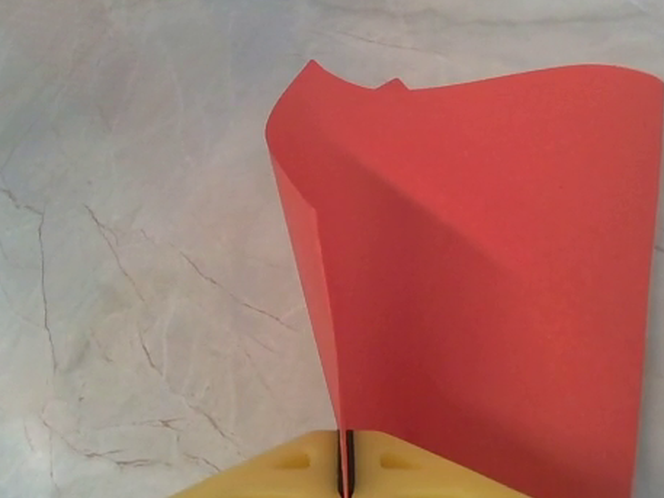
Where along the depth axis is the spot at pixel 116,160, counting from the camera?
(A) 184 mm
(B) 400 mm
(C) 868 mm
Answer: A
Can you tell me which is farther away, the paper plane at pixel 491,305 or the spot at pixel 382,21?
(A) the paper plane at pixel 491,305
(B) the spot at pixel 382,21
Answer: B
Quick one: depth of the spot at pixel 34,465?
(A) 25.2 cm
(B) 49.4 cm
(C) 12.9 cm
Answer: C
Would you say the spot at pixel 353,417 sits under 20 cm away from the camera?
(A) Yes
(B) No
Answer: A
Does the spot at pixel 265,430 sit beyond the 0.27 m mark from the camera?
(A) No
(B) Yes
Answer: A
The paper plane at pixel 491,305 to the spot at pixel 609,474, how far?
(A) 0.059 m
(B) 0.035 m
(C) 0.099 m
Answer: B
